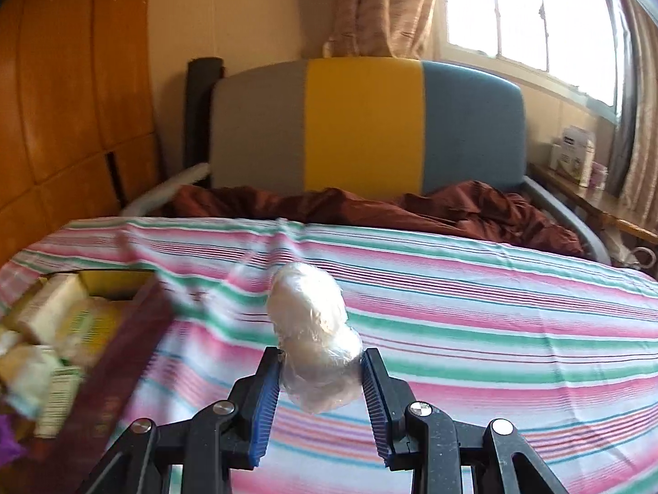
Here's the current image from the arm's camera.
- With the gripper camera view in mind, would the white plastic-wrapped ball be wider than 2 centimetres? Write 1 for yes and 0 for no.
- 1
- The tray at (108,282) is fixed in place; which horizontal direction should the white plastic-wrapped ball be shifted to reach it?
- left
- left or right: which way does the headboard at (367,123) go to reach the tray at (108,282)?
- left
